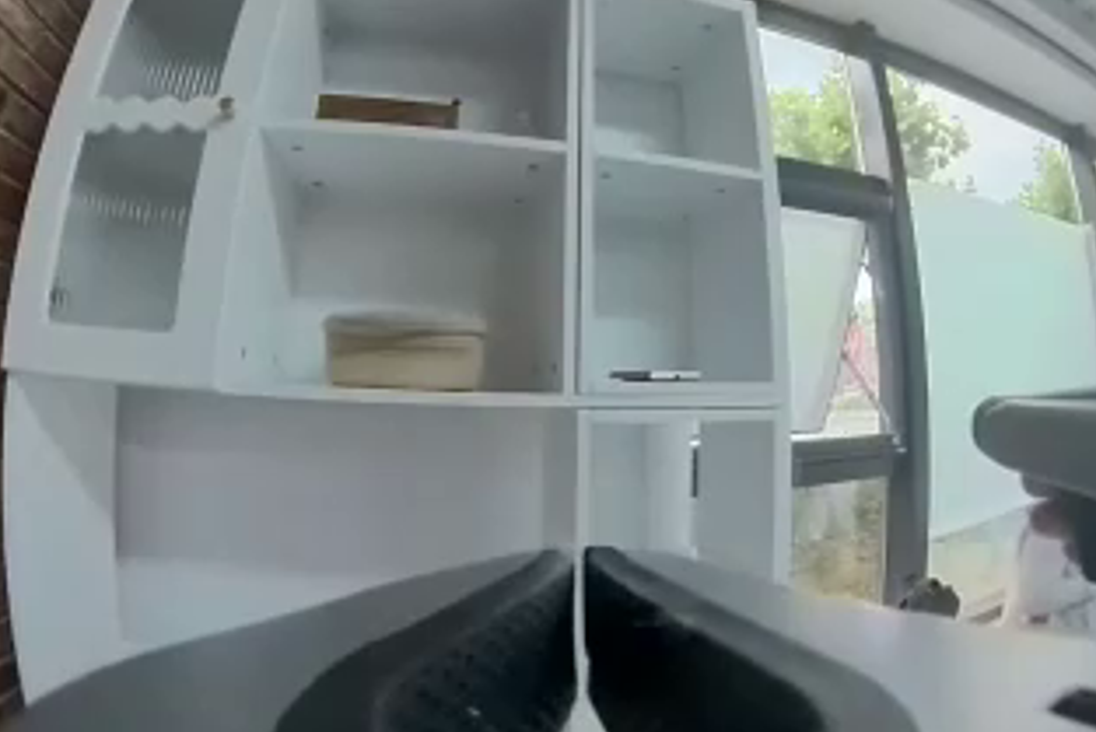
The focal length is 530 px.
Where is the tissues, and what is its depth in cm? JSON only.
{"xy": [407, 351], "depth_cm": 62.7}
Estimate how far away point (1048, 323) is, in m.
1.873
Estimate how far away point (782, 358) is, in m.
0.695
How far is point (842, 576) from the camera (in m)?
1.503
